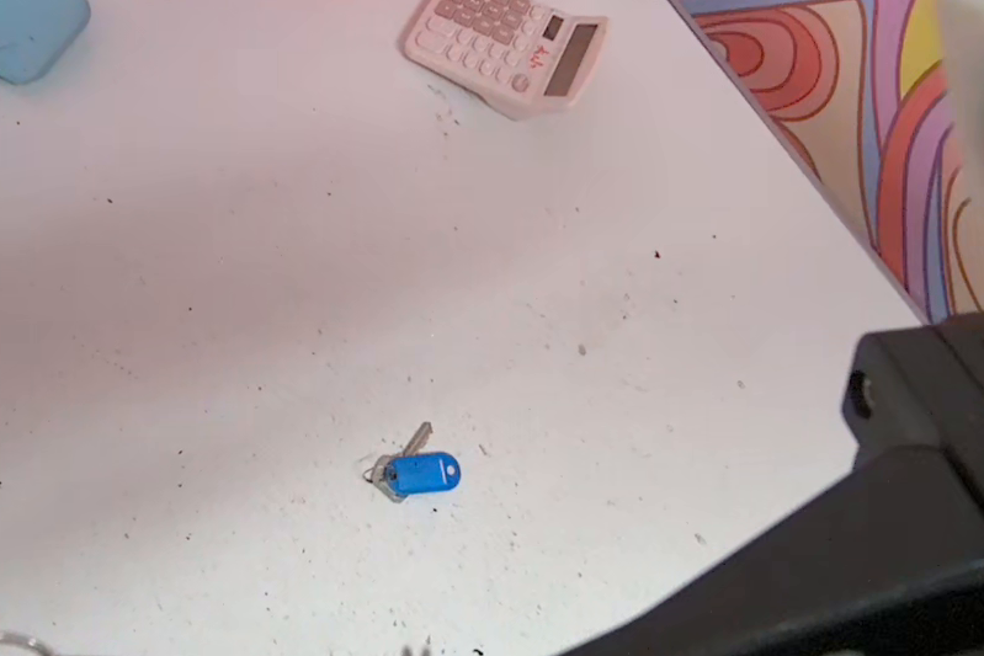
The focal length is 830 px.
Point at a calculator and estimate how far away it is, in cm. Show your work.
Pixel: (506, 46)
Edges: (414, 19), (588, 78)
Size in the image = √((588 - 414)² + (78 - 19)²) = 184 px
Physical size ≈ 14.8 cm
Depth = focal length · physical size / size in the image = 830 · 14.8 / 184 = 66.8 cm
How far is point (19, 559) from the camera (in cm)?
41.2
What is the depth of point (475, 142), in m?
0.639
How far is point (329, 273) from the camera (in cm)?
54.5
